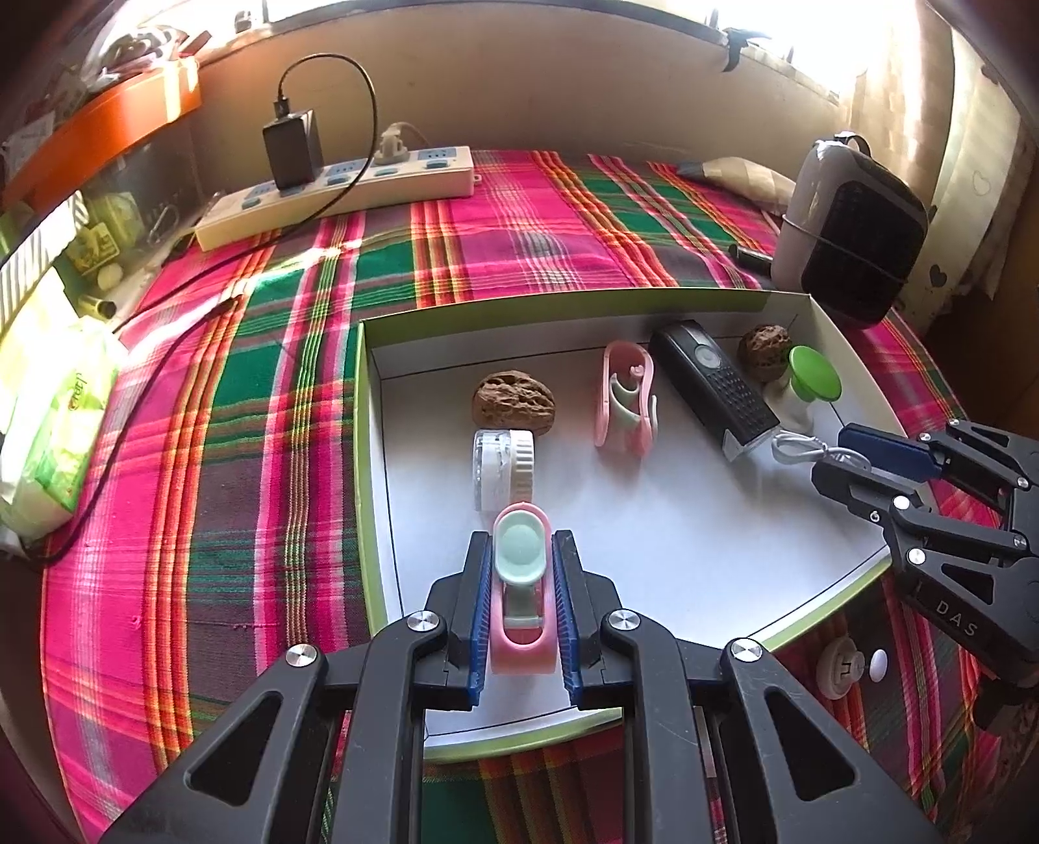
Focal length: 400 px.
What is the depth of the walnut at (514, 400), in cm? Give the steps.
True span: about 2.9 cm
Edges: (473, 395), (554, 406)
Apparent span = sqrt((554 - 473)^2 + (406 - 395)^2) = 82 px
Depth = focal length * true span / apparent span = 400 * 2.9 / 82 = 14.1 cm
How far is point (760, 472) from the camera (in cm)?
15.3
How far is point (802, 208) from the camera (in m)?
0.18
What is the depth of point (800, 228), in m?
0.18
